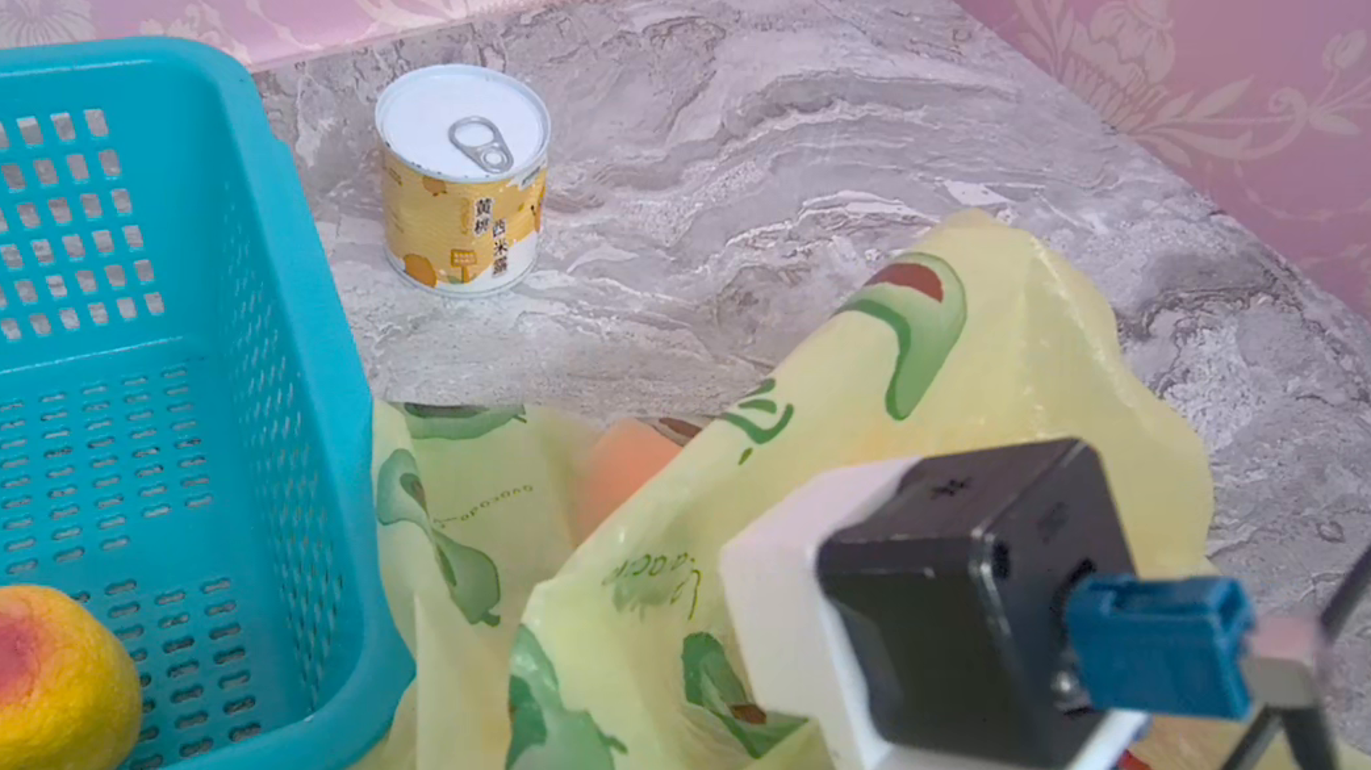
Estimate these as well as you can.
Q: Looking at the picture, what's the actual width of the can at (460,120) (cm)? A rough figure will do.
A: 7 centimetres
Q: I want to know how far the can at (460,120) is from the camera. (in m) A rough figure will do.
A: 0.38 metres
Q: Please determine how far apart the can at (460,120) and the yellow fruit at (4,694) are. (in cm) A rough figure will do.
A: 27 centimetres
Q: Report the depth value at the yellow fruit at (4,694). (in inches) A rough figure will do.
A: 9 inches
